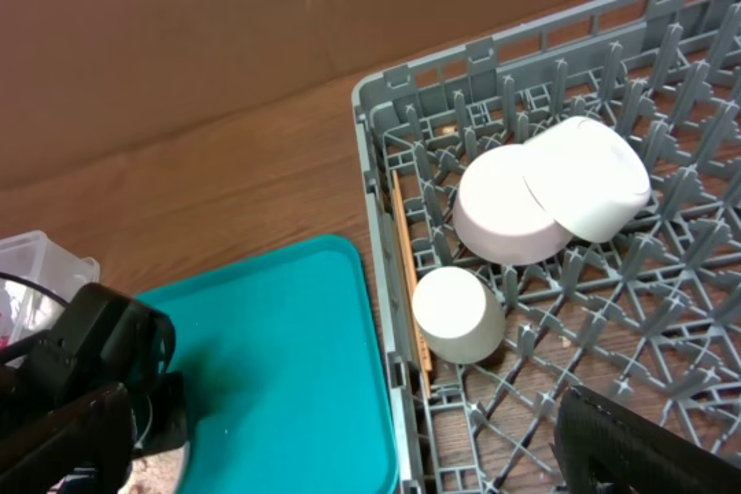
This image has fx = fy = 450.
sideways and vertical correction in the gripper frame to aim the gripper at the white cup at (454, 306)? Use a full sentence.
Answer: To line the gripper up with the white cup at (454, 306) in its own frame, it should move 83 mm to the right and 112 mm down.
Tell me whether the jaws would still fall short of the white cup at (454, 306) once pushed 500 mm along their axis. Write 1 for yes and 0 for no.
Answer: 0
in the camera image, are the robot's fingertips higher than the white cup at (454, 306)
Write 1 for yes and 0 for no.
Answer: 0.
